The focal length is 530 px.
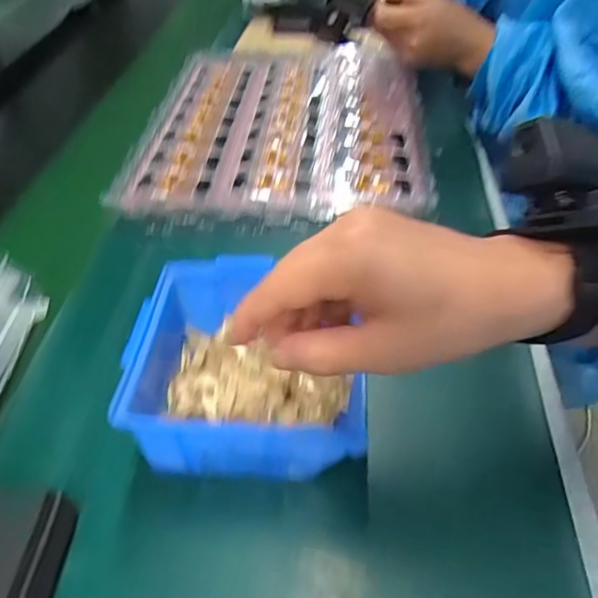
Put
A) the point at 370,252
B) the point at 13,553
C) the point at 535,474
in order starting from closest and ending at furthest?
the point at 370,252 < the point at 13,553 < the point at 535,474

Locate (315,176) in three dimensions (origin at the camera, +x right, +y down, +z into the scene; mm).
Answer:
(15, -114, 497)

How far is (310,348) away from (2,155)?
1279mm

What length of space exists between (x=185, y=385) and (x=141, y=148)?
292 millimetres

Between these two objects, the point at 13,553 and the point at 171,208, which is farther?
the point at 171,208

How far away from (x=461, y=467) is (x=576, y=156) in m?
0.199

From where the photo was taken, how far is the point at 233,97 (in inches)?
24.46

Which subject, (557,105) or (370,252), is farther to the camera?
(557,105)

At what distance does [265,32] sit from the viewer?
0.788 m

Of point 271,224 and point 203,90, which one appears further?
point 203,90

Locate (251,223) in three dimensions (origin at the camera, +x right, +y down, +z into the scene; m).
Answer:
(-0.041, -0.066, 0.467)

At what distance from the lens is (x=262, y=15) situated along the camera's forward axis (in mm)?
823

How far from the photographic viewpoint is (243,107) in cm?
59.9

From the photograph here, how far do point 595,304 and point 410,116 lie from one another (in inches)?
15.19

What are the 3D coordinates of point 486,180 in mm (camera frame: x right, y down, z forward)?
(179, -113, 508)

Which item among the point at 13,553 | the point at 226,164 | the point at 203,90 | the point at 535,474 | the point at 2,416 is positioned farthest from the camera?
the point at 203,90

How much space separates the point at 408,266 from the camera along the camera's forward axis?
0.669 feet

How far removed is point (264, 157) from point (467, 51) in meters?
0.235

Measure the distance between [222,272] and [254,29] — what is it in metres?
0.581

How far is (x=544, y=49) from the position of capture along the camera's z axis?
1.597ft

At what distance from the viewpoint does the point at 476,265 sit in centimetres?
21.2

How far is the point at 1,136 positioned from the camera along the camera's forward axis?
1.212m

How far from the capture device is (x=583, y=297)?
225mm
